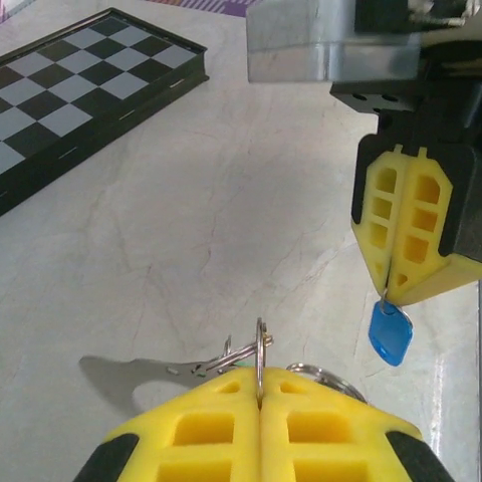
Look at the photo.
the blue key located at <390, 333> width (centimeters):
1.8
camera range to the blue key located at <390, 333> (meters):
0.170
